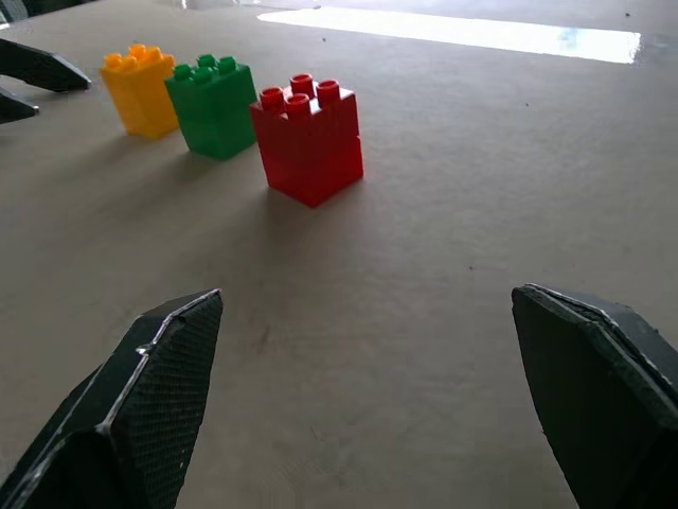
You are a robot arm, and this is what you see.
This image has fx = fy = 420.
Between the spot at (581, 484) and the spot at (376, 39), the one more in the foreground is the spot at (581, 484).
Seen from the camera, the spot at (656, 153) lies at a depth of 167 millimeters.
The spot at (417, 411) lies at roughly 102 millimeters from the camera.
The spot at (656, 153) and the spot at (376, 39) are 229 millimeters apart.
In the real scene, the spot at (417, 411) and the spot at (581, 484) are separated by 39 millimeters, point to point.
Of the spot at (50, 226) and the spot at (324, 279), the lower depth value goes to the spot at (324, 279).
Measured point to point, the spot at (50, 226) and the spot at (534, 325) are 199 millimeters apart.
